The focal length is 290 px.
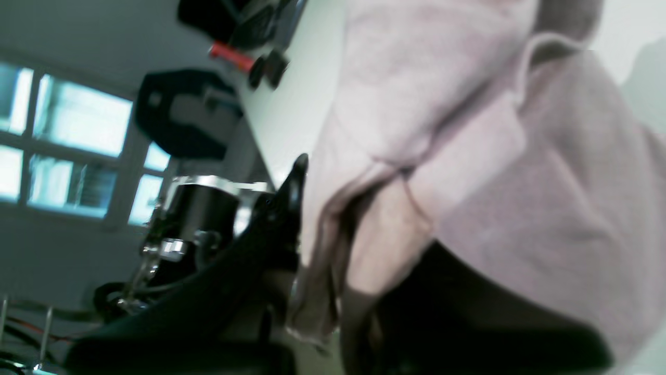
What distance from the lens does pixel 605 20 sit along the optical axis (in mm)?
168

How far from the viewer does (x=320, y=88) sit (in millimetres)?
399

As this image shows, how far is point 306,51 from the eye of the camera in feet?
1.560

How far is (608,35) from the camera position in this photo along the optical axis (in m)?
0.164

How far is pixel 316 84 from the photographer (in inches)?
16.26

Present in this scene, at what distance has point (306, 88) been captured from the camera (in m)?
0.432

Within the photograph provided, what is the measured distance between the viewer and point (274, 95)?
1.697 feet

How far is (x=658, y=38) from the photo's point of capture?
0.147 meters

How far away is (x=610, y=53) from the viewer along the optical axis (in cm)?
16.1
